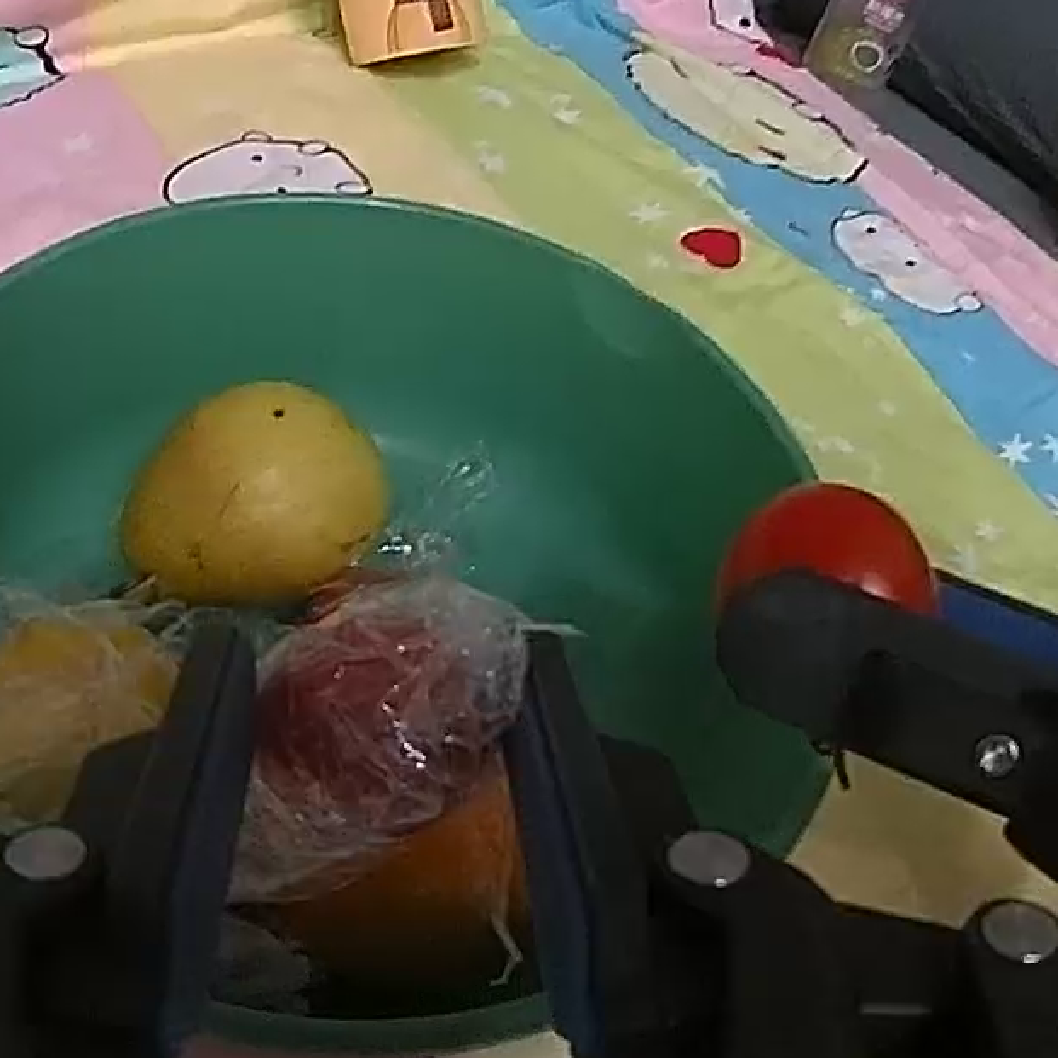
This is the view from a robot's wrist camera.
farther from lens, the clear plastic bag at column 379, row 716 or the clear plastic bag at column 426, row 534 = The clear plastic bag at column 426, row 534.
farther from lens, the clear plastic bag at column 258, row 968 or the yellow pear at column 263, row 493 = The yellow pear.
